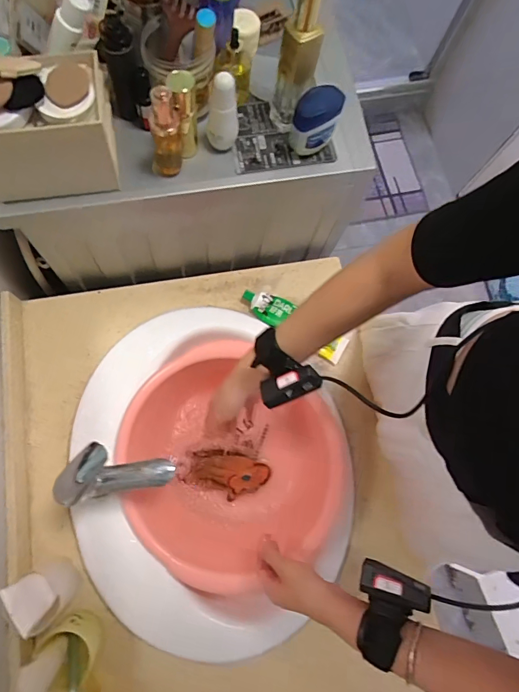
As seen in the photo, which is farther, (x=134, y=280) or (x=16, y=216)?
(x=134, y=280)

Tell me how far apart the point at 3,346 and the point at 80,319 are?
0.439ft

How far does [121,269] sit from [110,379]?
205mm

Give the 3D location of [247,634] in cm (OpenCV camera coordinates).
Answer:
(-2.5, 43.1, 63.4)

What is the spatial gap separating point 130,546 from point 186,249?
510 mm

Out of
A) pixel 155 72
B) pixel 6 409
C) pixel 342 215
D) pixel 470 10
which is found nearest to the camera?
pixel 155 72

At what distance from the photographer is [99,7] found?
0.596 meters

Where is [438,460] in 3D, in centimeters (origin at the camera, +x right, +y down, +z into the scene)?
(19.2, 12.4, 48.9)

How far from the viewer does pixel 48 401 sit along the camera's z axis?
27.36 inches

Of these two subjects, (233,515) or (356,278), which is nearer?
(356,278)

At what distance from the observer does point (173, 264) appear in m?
0.782

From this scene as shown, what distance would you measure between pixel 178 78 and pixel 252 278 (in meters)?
0.362

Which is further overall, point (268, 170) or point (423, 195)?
point (423, 195)

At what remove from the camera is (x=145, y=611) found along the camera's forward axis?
2.051ft

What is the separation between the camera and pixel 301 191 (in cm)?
64.1

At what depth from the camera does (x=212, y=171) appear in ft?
1.970

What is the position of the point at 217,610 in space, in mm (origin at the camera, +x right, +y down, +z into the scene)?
(-70, 405, 645)

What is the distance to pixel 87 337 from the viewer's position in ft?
2.376

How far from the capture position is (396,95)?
1.801 meters

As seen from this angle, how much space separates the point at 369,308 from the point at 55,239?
0.487m

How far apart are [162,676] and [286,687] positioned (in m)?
0.191

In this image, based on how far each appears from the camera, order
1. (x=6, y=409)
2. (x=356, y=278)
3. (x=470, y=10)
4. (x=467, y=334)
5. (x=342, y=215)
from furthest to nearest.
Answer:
(x=470, y=10) > (x=342, y=215) > (x=6, y=409) > (x=467, y=334) > (x=356, y=278)

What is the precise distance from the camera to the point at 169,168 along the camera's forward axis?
1.921 feet
